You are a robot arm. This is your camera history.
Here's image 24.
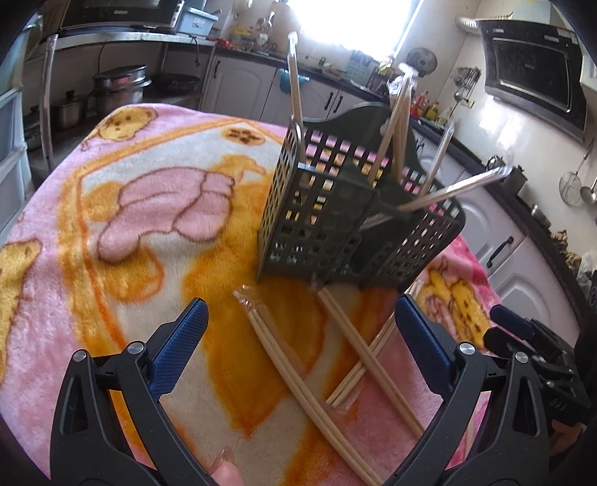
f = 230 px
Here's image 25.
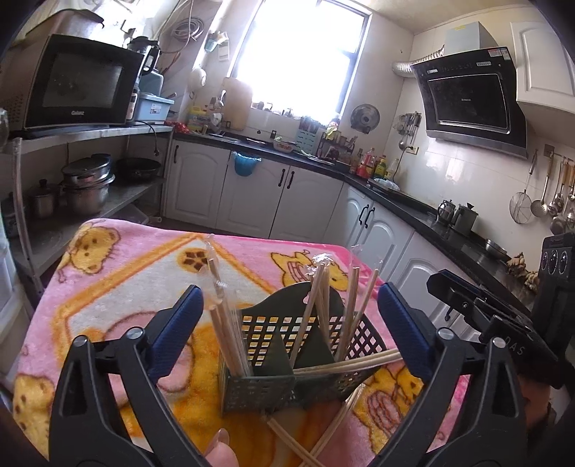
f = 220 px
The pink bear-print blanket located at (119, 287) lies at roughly 29.4 cm from the camera.
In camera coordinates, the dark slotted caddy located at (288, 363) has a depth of 18.3 cm.
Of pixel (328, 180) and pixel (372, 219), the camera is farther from pixel (328, 180).
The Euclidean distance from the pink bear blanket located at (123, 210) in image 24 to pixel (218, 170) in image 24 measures 14.5 cm.
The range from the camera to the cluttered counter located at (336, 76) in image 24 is 141.5 cm.
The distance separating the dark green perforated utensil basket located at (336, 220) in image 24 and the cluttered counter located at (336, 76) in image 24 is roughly 176.7 cm.
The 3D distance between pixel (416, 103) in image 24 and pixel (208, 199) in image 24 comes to 184.2 cm.
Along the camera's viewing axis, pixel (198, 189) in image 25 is 145.2 cm out.
